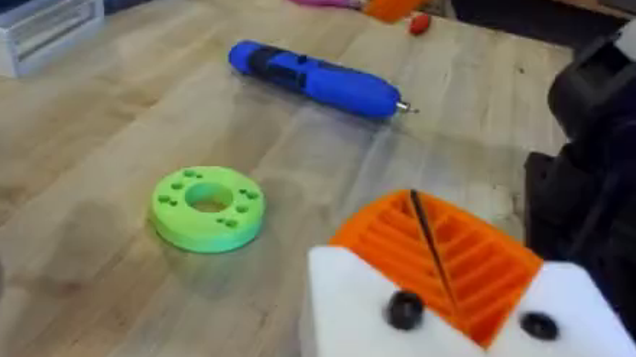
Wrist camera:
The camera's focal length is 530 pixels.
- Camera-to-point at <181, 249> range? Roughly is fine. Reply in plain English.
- 0.38m, roughly.
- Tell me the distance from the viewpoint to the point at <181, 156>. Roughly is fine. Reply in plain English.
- Close to 0.48m.
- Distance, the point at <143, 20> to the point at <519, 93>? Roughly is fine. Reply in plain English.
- approx 0.51m
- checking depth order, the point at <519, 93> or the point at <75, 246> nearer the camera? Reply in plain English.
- Pretty sure it's the point at <75, 246>.
